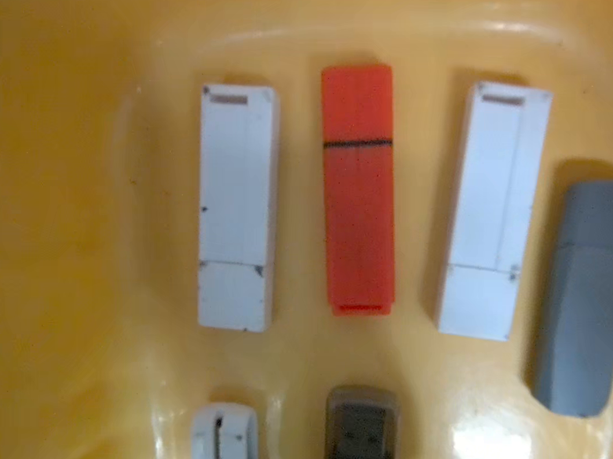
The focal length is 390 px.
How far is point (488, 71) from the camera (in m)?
0.094
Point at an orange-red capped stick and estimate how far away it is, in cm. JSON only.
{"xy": [359, 192], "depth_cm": 9.3}
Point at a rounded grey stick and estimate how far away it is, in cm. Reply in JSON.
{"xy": [587, 300], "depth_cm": 9.6}
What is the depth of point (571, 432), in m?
0.105
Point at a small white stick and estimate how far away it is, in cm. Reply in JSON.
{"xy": [219, 449], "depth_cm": 10.4}
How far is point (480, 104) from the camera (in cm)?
9.0
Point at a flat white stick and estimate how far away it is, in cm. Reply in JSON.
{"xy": [239, 209], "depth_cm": 9.4}
